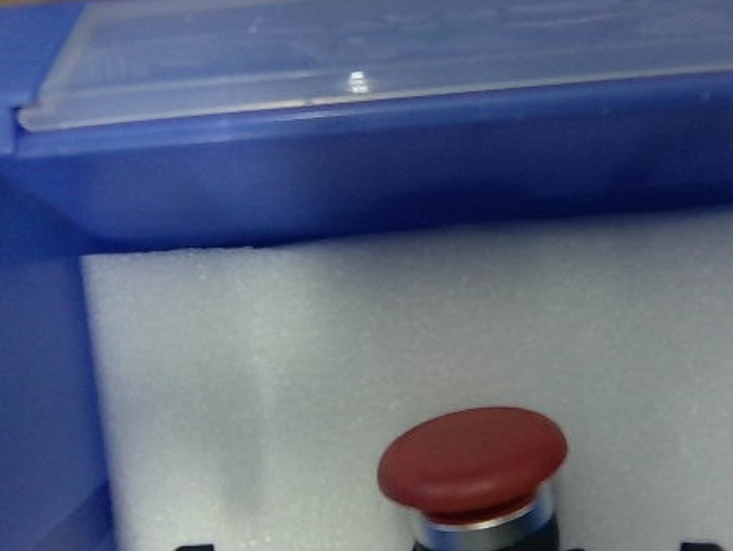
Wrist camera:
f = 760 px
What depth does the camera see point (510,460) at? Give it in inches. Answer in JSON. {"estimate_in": 5.5}
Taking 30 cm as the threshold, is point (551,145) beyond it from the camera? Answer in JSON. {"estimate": false}
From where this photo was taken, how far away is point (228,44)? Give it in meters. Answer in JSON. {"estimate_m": 0.140}
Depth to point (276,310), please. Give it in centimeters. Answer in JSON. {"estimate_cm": 16.8}
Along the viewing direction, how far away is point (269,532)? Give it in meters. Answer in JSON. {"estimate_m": 0.174}
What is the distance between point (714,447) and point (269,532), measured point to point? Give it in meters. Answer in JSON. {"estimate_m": 0.104}
